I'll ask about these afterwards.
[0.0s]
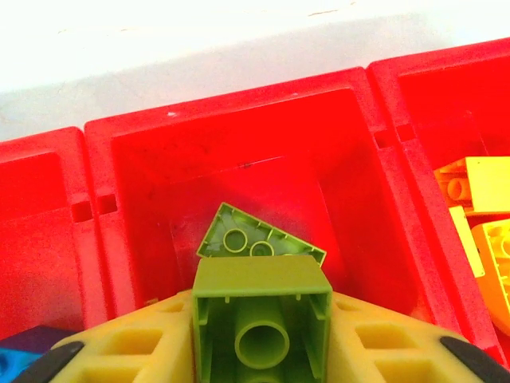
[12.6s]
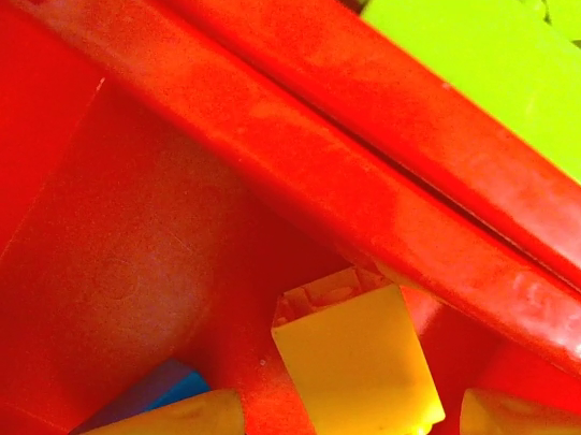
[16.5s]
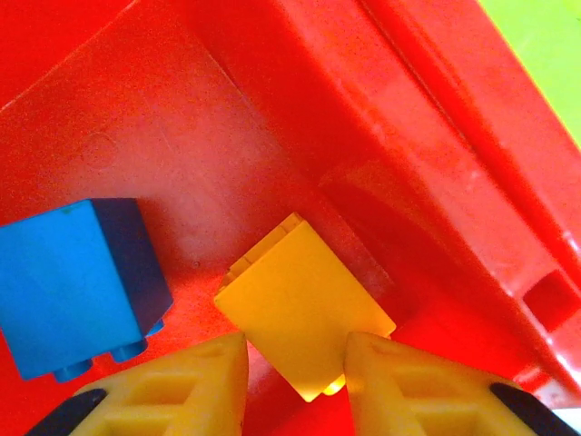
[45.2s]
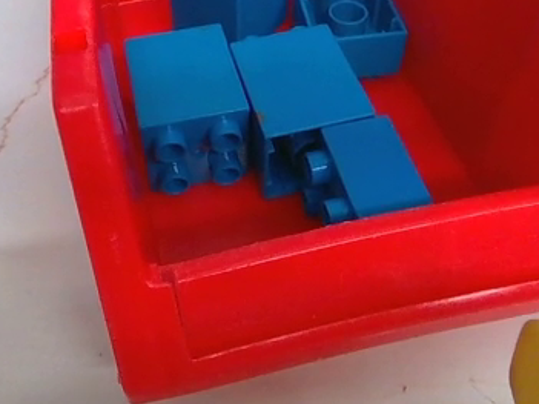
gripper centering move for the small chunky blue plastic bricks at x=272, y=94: 19mm right, 7mm up.
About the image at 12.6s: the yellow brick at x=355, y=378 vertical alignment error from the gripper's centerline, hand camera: 2mm up.
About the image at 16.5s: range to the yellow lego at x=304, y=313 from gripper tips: 11mm.
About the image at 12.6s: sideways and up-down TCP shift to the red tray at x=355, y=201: 0mm right, 52mm up.
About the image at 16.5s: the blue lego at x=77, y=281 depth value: 88mm.
